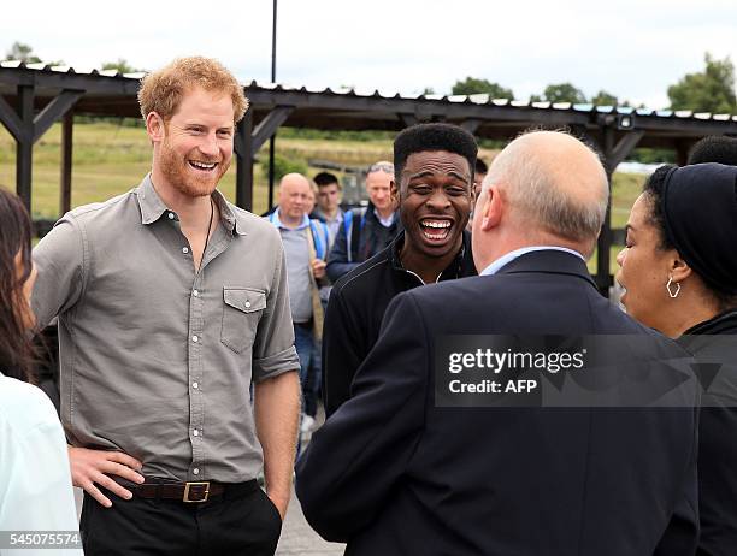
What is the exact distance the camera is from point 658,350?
2410 mm

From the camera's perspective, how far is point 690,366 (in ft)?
8.18

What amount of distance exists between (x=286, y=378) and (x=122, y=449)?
1.96 feet

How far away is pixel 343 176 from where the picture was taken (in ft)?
101

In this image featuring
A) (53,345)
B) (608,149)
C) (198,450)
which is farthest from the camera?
(608,149)

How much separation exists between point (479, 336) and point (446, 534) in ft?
1.25

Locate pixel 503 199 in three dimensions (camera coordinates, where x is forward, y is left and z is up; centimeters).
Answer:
(237, -27, 16)

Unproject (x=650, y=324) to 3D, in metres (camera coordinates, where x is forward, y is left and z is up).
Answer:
(2.95, -0.70, -0.12)

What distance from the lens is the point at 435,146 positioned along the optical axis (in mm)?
4125

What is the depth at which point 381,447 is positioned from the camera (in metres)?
2.25

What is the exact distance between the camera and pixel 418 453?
7.39 ft

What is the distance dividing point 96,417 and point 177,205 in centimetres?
66

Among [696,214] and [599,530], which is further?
[696,214]

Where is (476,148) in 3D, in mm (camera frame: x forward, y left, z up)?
(4262, -389, 467)

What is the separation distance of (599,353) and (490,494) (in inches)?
14.3

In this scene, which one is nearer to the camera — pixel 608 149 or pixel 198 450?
pixel 198 450

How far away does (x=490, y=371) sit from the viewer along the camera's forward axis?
7.48 feet

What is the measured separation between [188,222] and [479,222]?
1289 millimetres

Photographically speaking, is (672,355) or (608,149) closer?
(672,355)

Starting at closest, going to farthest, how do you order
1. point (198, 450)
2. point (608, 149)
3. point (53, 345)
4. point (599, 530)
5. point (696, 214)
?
point (599, 530), point (696, 214), point (198, 450), point (53, 345), point (608, 149)

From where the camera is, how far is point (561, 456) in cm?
225

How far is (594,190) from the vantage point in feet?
7.80

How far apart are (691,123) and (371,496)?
13.2 meters
